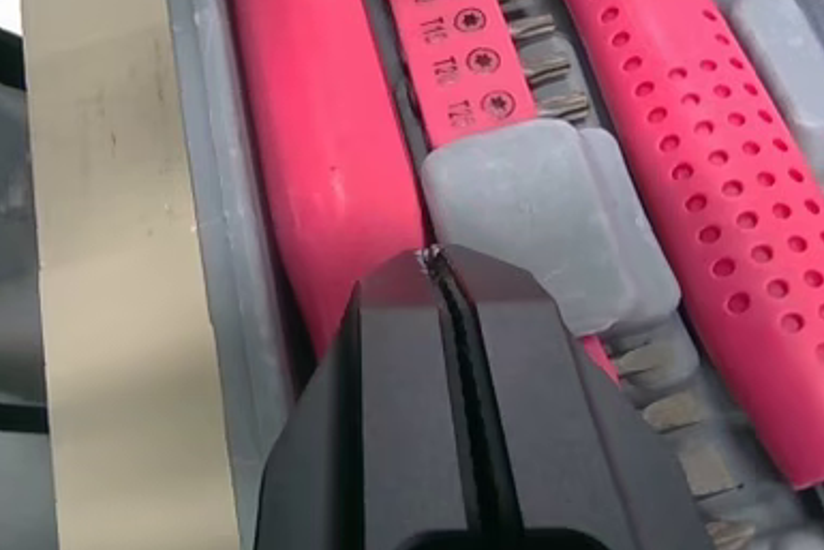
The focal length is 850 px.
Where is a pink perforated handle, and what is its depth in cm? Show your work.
Pixel: (769, 275)
Endpoints: (640, 195), (786, 129)
Span in pixels = √((786 - 640)² + (195 - 129)²) = 160 px
Real span ≈ 2.2 cm
Distance = focal length × real span / span in pixels = 850 × 2.2 / 160 = 11.7 cm
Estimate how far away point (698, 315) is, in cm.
11.1
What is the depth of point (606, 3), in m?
0.13
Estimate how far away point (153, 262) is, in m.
0.13
